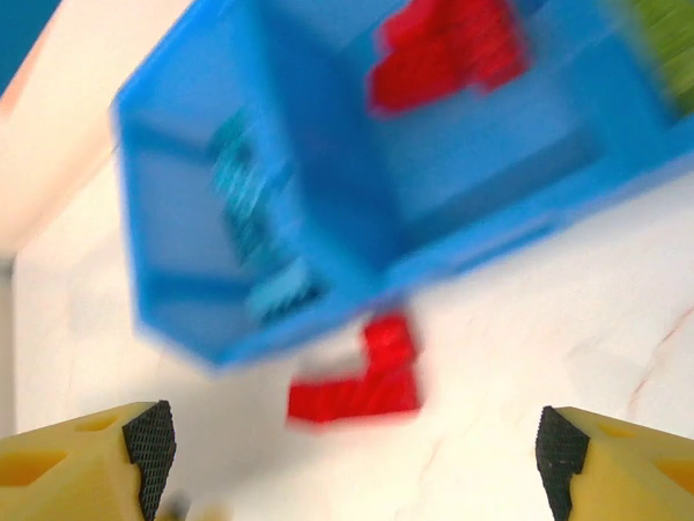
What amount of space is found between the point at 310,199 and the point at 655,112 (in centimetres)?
16.1

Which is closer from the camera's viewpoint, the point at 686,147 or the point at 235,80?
the point at 686,147

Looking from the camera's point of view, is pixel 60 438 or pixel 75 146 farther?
pixel 75 146

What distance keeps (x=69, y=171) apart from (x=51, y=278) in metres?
0.17

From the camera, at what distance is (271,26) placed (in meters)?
0.30

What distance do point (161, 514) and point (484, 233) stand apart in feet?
0.98

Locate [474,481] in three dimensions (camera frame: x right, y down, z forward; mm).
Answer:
(78, 134, 273)

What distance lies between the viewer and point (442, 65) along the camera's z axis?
0.976 ft

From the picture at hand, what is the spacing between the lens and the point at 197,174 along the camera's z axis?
40.6 cm

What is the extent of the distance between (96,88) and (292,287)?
15.98 inches

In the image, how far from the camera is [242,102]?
0.41 meters

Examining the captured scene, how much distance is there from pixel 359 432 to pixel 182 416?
21.9 cm

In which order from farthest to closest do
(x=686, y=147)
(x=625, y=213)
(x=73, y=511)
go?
1. (x=625, y=213)
2. (x=686, y=147)
3. (x=73, y=511)

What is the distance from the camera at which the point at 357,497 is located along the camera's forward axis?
12.63 inches

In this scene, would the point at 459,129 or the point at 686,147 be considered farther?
the point at 459,129

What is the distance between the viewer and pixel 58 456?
6.9cm

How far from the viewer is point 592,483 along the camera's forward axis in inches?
2.89

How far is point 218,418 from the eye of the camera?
16.60 inches

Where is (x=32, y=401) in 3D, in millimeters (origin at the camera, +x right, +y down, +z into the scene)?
(-474, 212, 681)

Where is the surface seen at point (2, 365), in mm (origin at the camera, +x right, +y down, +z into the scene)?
(-596, 181, 781)

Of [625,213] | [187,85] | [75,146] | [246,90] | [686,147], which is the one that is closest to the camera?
[686,147]

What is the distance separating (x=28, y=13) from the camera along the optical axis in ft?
1.47

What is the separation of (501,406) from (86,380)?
538 mm
